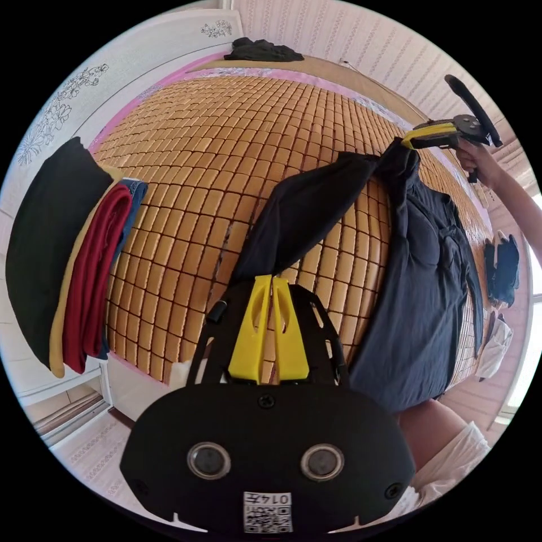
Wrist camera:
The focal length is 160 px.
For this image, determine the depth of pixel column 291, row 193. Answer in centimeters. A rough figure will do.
Approx. 22 centimeters.
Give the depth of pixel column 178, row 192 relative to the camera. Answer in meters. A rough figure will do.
Approx. 0.22 meters.
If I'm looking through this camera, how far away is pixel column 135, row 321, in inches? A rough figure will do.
Approx. 7 inches.
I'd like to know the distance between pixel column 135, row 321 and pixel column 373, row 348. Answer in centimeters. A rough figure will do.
Approx. 37 centimeters.
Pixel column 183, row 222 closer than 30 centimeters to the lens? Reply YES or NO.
YES.
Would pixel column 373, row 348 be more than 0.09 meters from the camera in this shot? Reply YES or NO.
YES.
